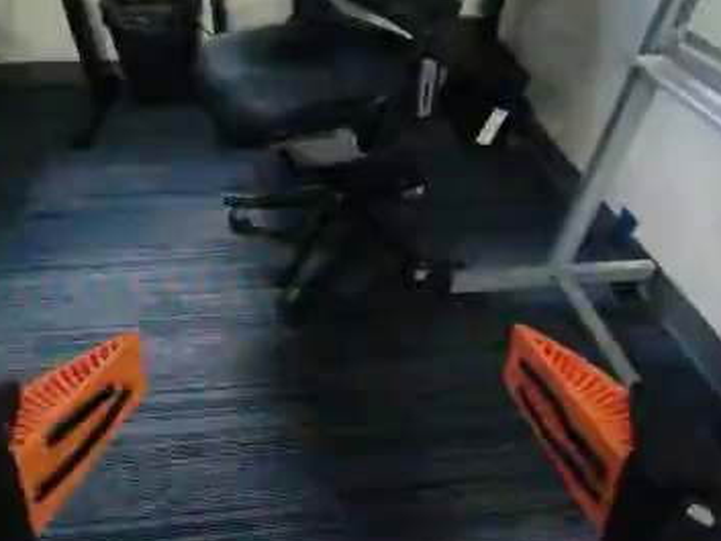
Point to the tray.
The camera can't see the tray from here.

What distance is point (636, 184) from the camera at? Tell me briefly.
It's about 1.37 metres away.

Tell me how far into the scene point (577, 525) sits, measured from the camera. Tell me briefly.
0.94 metres or so.

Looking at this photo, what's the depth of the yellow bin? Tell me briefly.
I can't answer that: there isn't a yellow bin in the photo.

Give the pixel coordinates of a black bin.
(156, 35)

